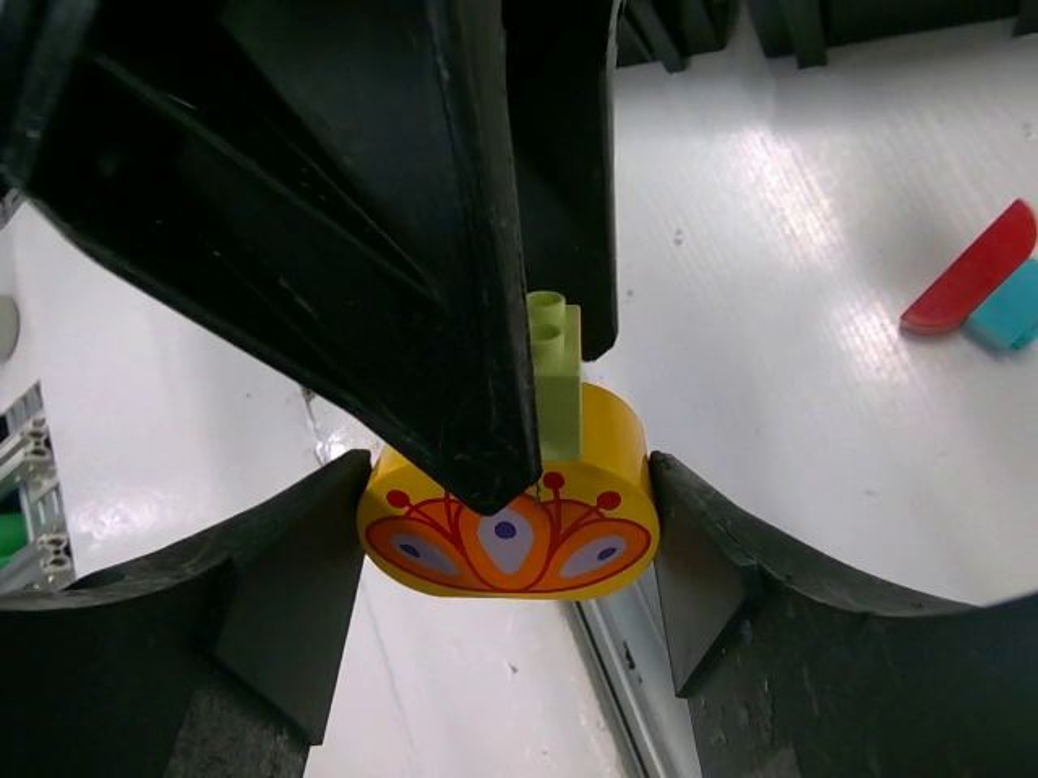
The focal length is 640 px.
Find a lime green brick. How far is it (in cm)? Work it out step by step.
Location: (553, 320)
Endpoints: (553, 291), (558, 458)
Size in the image = sqrt((558 - 553)^2 + (458 - 291)^2) = 167 px
Actual size ≈ 3.3 cm
Distance = focal length * actual size / size in the image = 640 * 3.3 / 167 = 12.6 cm
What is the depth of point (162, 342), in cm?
58.3
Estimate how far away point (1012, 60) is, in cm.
28.5
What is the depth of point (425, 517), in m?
0.125
